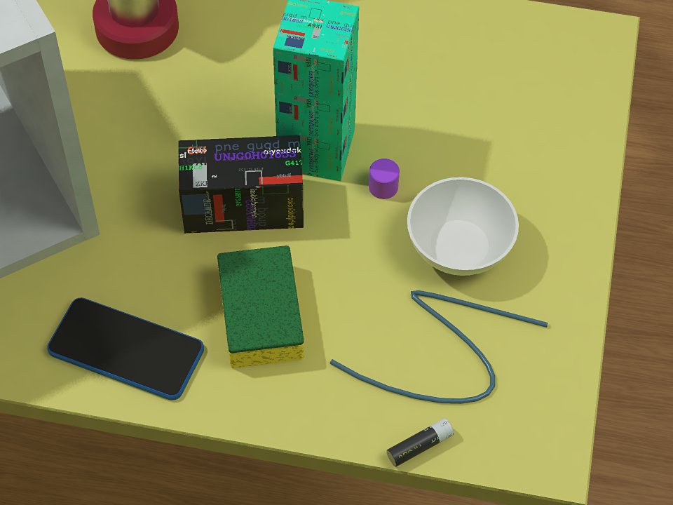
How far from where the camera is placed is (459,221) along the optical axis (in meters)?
1.57

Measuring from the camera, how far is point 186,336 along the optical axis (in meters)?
1.49

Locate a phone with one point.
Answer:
(126, 348)

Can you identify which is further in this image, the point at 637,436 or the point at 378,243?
the point at 637,436

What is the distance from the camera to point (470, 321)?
4.953ft

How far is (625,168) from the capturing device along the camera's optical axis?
237.8 centimetres

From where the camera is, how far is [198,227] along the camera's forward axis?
1554 millimetres

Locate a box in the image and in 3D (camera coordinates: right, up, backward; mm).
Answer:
[317,82], at (-18, 166, -1468)

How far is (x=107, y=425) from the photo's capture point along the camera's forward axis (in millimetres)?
1457

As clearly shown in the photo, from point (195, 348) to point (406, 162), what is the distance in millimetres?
317

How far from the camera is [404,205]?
158.5cm

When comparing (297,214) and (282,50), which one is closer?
(282,50)

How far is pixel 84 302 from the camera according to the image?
150.7 centimetres

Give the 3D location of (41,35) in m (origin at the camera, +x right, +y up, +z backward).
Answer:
(-0.253, 0.186, -1.290)

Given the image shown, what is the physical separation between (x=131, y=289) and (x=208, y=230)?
0.10 metres

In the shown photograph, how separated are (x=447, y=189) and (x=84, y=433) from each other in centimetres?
80.1

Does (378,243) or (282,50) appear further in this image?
(378,243)

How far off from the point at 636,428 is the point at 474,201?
2.314 ft

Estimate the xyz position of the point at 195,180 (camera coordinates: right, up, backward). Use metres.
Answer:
(-0.141, 0.072, -1.504)
